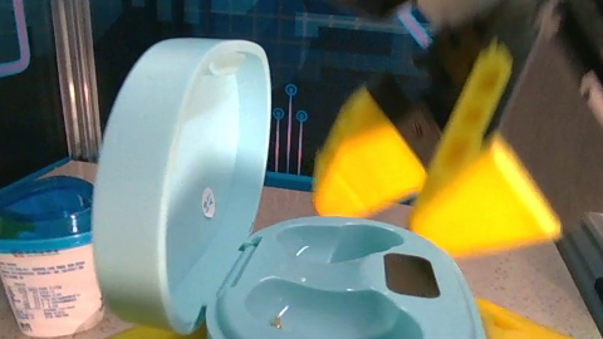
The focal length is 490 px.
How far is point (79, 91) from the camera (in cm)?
77.2
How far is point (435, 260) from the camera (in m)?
0.083
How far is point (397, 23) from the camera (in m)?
0.684
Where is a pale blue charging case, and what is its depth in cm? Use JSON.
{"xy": [343, 322], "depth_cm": 6.8}
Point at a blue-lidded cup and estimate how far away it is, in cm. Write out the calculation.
Location: (33, 227)
Edges: (29, 182), (43, 336)
Size in the image = √((43 − 29)² + (336 − 182)²) = 155 px
True size ≈ 12.6 cm
Distance from the camera = focal length × true size / size in the image = 490 × 12.6 / 155 = 39.8 cm
